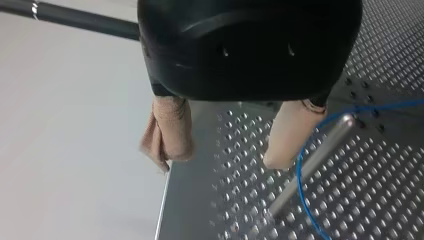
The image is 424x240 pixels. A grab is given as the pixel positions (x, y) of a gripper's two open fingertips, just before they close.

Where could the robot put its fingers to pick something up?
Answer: [[301, 127], [356, 167]]

